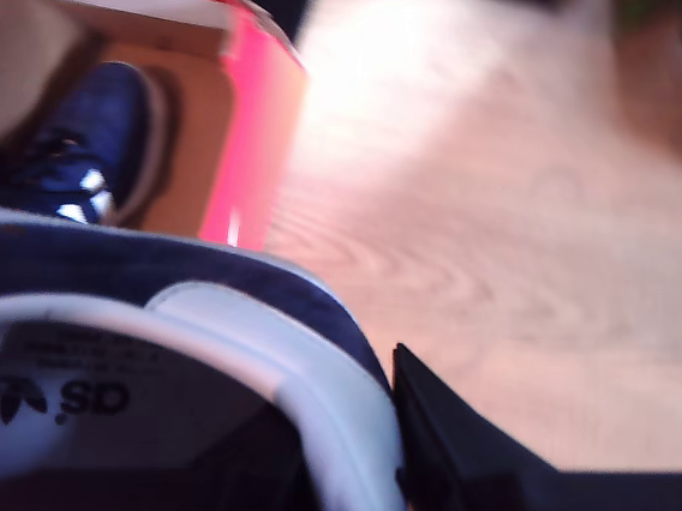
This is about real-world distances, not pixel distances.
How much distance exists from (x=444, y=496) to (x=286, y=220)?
338 mm

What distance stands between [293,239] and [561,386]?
8.19 inches

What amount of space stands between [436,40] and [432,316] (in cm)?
20.0

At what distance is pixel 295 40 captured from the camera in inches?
16.54

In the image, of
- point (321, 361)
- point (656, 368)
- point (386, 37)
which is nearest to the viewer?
point (321, 361)

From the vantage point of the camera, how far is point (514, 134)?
1.217 feet

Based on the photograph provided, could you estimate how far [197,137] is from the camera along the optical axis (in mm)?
430

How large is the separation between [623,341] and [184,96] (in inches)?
14.38

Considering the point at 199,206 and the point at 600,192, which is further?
the point at 199,206

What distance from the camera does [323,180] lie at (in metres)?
0.41

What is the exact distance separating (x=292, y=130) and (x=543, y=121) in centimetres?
18.1

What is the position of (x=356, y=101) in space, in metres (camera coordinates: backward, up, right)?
(-0.406, 0.116, 0.011)

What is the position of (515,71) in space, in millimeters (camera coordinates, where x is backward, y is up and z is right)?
(-376, 129, 122)

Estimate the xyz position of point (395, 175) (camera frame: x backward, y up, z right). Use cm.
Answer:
(-39.1, 5.8, 3.9)

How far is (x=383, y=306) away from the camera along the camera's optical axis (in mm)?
381

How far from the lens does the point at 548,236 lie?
0.36 m

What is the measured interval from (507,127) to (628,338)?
0.519 ft

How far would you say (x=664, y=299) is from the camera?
13.16 inches

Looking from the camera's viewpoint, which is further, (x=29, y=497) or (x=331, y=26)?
(x=331, y=26)

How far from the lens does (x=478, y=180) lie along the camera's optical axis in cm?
37.4

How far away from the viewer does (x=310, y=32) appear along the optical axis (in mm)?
424

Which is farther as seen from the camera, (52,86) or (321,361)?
(52,86)

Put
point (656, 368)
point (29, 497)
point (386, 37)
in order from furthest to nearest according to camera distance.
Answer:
point (386, 37)
point (656, 368)
point (29, 497)
